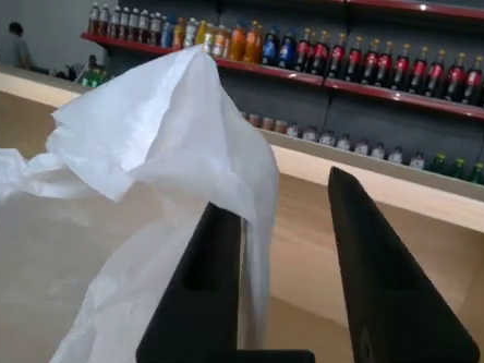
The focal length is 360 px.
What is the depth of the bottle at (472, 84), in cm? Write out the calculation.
True span ≈ 22.2 cm
Opposite edges: (469, 104), (478, 56)
Apparent span = √((478 - 469)² + (104 - 56)²) = 49 px
Depth = focal length × true span / apparent span = 360 × 22.2 / 49 = 163.1 cm
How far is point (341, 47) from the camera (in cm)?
172.7
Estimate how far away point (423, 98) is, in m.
1.591
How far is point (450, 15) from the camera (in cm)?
146.5
